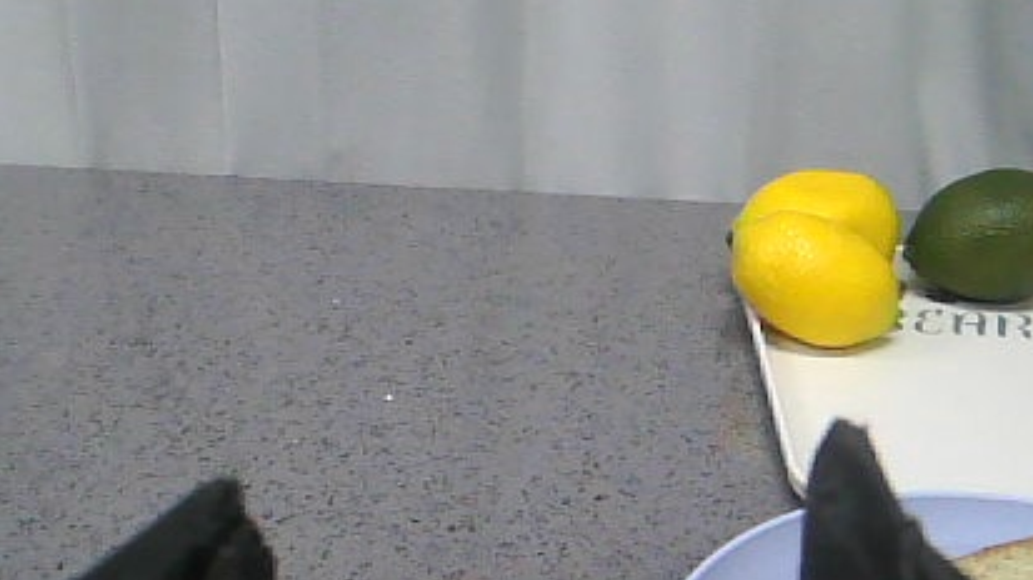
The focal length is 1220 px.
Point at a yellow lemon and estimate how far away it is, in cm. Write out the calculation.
Pixel: (811, 273)
Endpoints: (732, 247), (897, 313)
Apparent size = √((897 − 732)² + (313 − 247)²) = 178 px
Real size ≈ 7.9 cm
Distance = focal length × real size ÷ apparent size = 1220 × 7.9 ÷ 178 = 54.1 cm
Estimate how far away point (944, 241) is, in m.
0.606
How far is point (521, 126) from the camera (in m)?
0.750
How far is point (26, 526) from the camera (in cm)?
42.2
